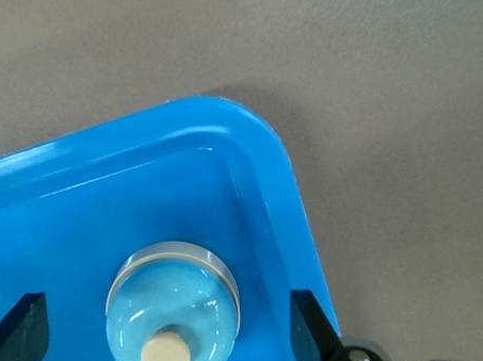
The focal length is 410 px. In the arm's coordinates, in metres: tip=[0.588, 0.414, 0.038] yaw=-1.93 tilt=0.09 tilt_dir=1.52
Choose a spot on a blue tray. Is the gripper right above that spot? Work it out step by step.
Blue tray: at (47, 218)
Where the gripper would land: (171, 288)
Offset right in the picture ≈ -0.064 m
Offset up in the picture ≈ 0.021 m
Picture right, in the arm's axes = (cos(yaw), sin(yaw)) = (cos(-1.93), sin(-1.93)) = (-0.352, -0.936)
Picture up, in the arm's axes = (-sin(yaw), cos(yaw)) = (0.936, -0.352)
Move = offset right × picture right + offset up × picture up = -0.064 × (-0.352, -0.936) + 0.021 × (0.936, -0.352) = (0.042, 0.053) m
Target = tip + move = (0.588, 0.414) + (0.042, 0.053) = (0.630, 0.467) m
Length of the move = √(0.042² + 0.053²) = 0.068 m
Lined up (within 0.02 m)? 0.068 ≥ 0.02, so no
